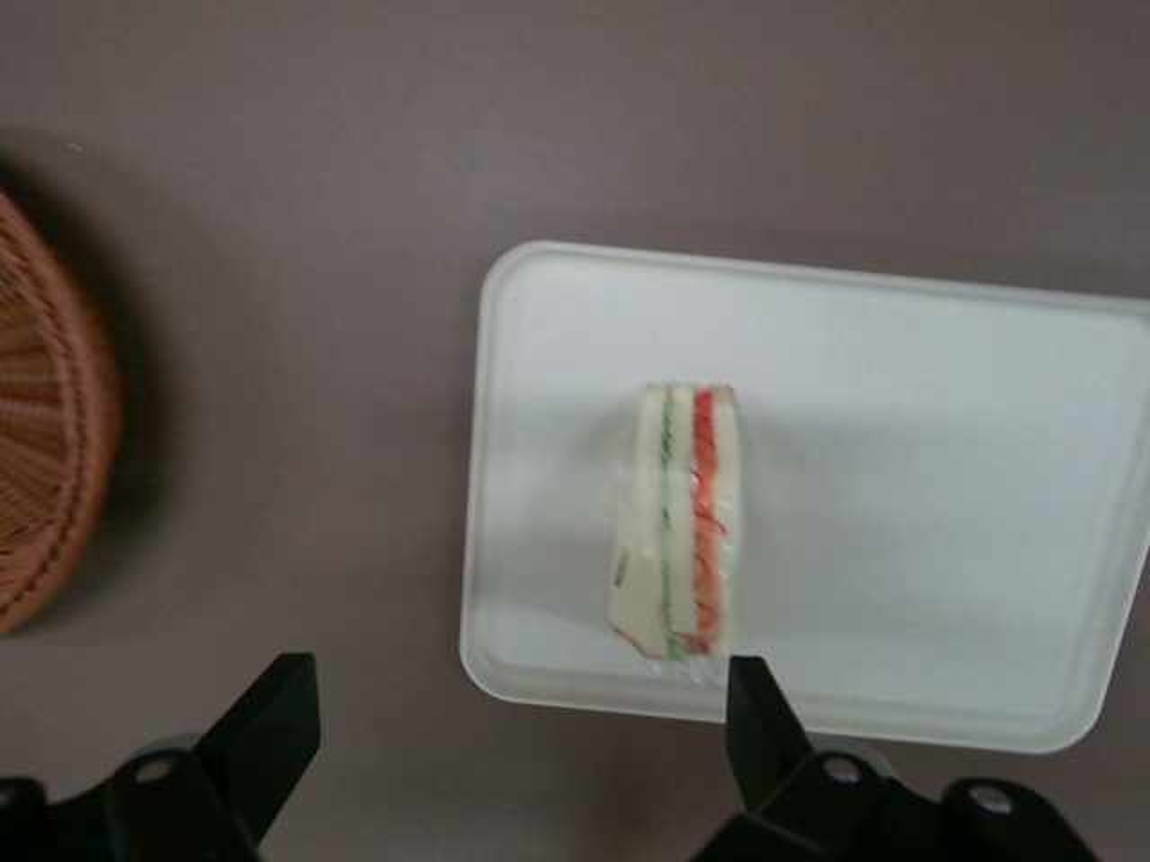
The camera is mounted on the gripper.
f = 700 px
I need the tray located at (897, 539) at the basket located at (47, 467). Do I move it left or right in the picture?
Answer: Left.
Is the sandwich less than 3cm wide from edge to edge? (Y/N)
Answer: N.
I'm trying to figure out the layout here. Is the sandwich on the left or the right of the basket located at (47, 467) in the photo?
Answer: Right.
